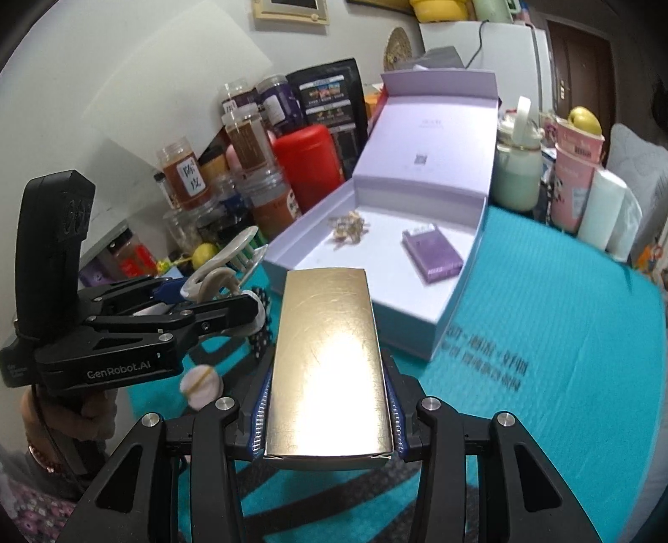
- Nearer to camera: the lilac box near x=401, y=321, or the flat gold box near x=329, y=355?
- the flat gold box
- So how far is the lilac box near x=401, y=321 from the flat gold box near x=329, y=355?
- 0.124 metres
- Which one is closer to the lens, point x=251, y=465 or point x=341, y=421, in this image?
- point x=341, y=421
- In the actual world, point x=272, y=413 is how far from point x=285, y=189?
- 0.358 metres
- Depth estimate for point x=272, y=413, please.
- 0.081 metres
